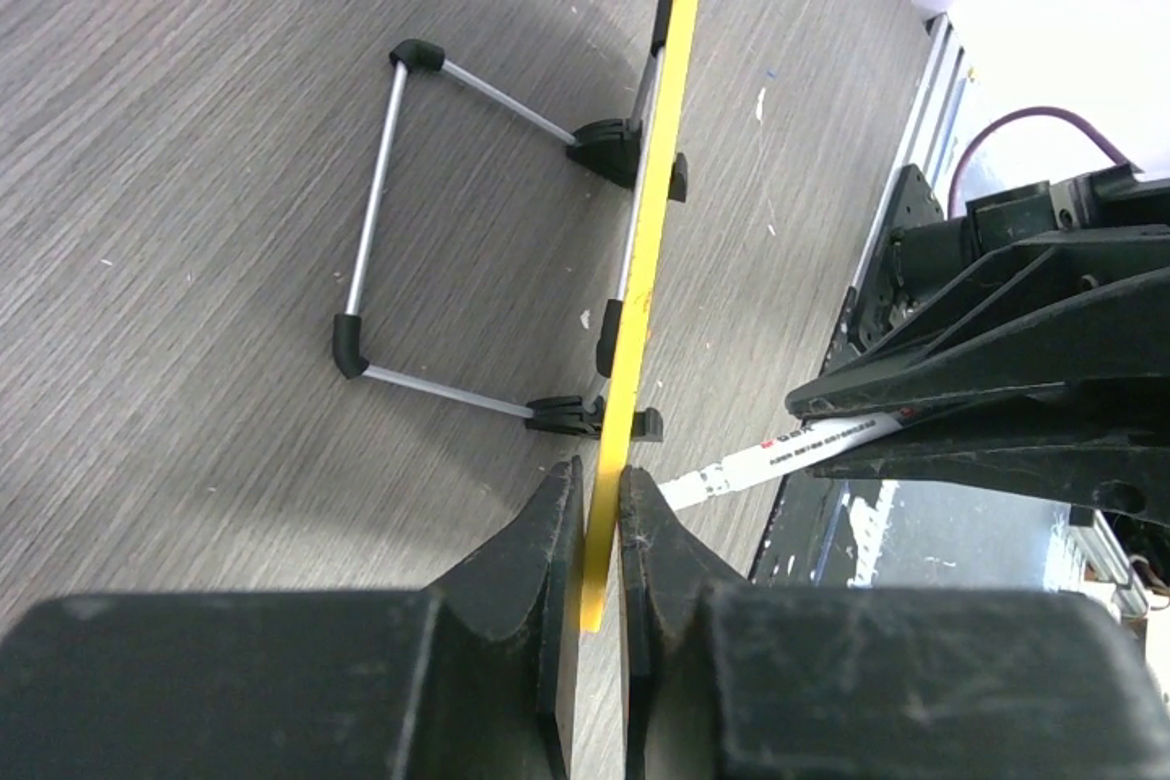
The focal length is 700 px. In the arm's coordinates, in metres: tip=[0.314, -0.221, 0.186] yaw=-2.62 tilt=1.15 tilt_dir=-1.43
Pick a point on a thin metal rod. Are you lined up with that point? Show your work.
Thin metal rod: pixel (452, 69)
Going straight down, the gripper lands at: (327, 485)
Gap right in the picture ~ 0.043 m
Gap up in the picture ~ 0.193 m
Picture right, in the arm's axes = (cos(yaw), sin(yaw)) = (cos(-2.62), sin(-2.62)) = (-0.867, -0.498)
Picture up, in the arm's axes = (-sin(yaw), cos(yaw)) = (0.498, -0.867)
Move = gap right * picture right + gap up * picture up = 0.043 * (-0.867, -0.498) + 0.193 * (0.498, -0.867) = (0.059, -0.189) m
Goal = tip + move = (0.314, -0.221) + (0.059, -0.189) = (0.373, -0.410) m
Distance to move = sqrt(0.059**2 + (-0.189)**2) = 0.198 m
Lined up (within 0.02 m)? 0.198 >= 0.02, so no
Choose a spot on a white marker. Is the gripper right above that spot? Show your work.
White marker: pixel (829, 437)
Going straight down, the gripper lands at: (327, 485)
Gap right in the picture ~ 0.072 m
Gap up in the picture ~ 0.011 m
Picture right, in the arm's axes = (cos(yaw), sin(yaw)) = (cos(-2.62), sin(-2.62)) = (-0.867, -0.498)
Picture up, in the arm's axes = (-sin(yaw), cos(yaw)) = (0.498, -0.867)
Move = gap right * picture right + gap up * picture up = 0.072 * (-0.867, -0.498) + 0.011 * (0.498, -0.867) = (-0.057, -0.045) m
Goal = tip + move = (0.314, -0.221) + (-0.057, -0.045) = (0.257, -0.266) m
Distance to move = sqrt((-0.057)**2 + (-0.045)**2) = 0.073 m
Lined up (within 0.02 m)? 0.073 >= 0.02, so no
